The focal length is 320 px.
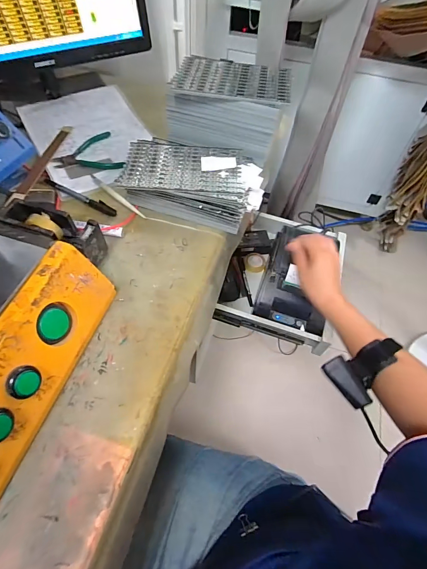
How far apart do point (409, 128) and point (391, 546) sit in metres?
1.363

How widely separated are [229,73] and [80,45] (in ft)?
1.064

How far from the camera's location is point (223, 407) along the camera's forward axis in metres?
1.141

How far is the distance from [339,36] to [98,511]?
1.086 m

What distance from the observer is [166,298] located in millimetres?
444

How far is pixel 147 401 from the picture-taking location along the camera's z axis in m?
0.370

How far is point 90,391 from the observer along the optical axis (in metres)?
0.371

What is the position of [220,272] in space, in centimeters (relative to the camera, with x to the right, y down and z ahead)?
(1.2, -2.0, 50.6)

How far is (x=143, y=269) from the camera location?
0.468 meters

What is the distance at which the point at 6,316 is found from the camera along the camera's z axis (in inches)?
12.64

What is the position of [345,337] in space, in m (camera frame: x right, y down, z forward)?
(0.190, 0.077, 0.454)

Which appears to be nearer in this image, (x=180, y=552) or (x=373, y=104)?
(x=180, y=552)

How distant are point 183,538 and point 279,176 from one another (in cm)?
112.0

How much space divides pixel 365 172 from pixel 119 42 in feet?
3.779

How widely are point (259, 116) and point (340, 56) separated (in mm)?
535

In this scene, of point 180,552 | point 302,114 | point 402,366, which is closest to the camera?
point 402,366

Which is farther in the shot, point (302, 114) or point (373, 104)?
point (373, 104)

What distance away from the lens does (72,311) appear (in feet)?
1.247

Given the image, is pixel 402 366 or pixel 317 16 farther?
pixel 317 16

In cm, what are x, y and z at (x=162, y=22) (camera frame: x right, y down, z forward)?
(-11.5, -59.6, 71.8)

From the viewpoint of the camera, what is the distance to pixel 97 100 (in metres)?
0.690

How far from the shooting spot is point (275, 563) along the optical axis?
241 millimetres

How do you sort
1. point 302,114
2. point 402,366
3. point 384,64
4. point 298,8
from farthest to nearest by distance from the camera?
point 384,64, point 302,114, point 298,8, point 402,366
